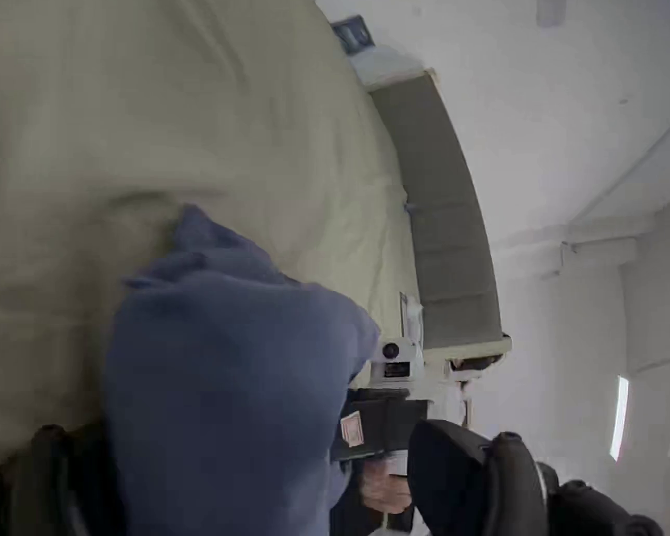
Input: In three-dimensional space, how far apart are the point at x=514, y=412 and the point at x=495, y=122?
Output: 3.39 m.
Input: In three-dimensional space, how far apart are the point at x=378, y=475 and the point at x=486, y=187?
Output: 2.78 m.
Input: In three-dimensional space, how far apart are the point at x=504, y=388 and the point at x=428, y=141?
Output: 3.56 m.
Input: What's the z-distance of the point at x=428, y=141 from the camera?
Output: 1.05 m.
